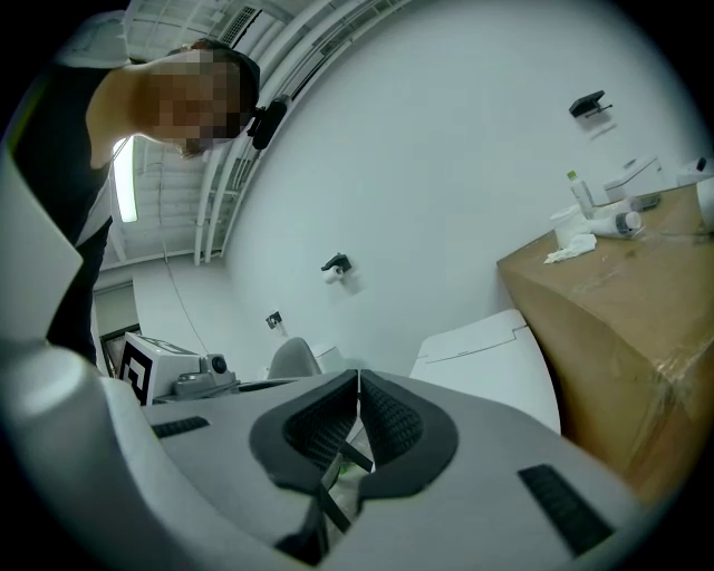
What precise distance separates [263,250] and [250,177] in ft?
2.67

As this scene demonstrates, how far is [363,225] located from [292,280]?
82.6 centimetres

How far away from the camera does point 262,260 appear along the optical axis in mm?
1657

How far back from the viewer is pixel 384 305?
3.283 feet

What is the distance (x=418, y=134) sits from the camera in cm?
66.3

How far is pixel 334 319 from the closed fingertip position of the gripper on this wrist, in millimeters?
1180

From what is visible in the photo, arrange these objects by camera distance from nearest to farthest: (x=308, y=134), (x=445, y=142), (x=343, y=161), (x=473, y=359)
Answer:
(x=473, y=359) → (x=445, y=142) → (x=343, y=161) → (x=308, y=134)

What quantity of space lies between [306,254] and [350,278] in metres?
0.44

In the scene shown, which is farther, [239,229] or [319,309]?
[239,229]

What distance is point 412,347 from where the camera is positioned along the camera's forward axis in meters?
0.96

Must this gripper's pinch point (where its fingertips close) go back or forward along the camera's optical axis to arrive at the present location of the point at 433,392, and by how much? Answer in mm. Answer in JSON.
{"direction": "back", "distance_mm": 34}

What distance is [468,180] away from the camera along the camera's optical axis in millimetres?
615

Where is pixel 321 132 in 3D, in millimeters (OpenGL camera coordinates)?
(-266, 1114, -946)

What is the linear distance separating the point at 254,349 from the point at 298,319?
1.40 meters

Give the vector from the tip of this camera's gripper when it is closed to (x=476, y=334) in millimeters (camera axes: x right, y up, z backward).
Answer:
(421, -114, -401)

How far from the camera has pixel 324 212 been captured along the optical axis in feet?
3.57

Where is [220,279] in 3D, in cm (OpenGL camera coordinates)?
(-222.8, 11.5, -226.2)

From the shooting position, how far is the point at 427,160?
0.68 meters

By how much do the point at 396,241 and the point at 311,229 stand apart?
65.2cm

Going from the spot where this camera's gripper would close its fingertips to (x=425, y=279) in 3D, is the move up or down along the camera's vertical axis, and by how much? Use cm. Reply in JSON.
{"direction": "up", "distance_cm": 9.0}

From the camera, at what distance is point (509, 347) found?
35.2 centimetres

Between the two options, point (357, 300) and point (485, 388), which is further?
point (357, 300)

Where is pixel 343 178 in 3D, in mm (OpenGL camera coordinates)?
(-99, 679, -954)

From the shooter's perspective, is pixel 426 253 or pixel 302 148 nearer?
pixel 426 253

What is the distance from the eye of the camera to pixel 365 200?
0.91m

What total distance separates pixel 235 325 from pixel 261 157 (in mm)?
2255

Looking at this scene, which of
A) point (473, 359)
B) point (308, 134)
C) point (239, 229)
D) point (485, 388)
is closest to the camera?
point (485, 388)
